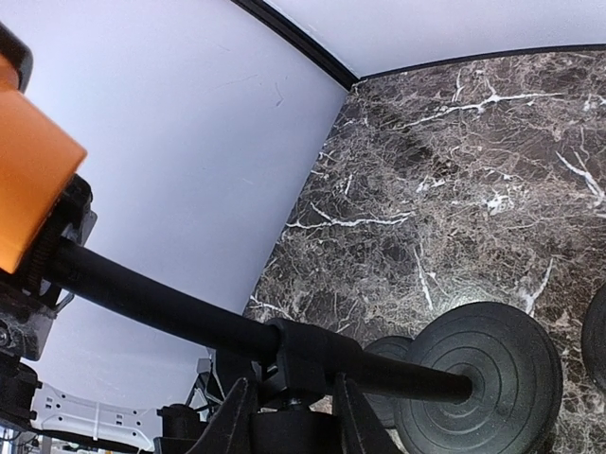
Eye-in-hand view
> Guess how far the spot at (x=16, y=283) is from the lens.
~1.9 in.
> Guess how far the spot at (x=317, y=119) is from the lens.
~27.2 in.
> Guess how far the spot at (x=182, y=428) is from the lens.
~15.8 in.
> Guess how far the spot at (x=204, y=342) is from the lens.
~3.2 in.
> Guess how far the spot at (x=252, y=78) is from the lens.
~23.7 in.
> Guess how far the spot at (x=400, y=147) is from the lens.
~18.7 in.
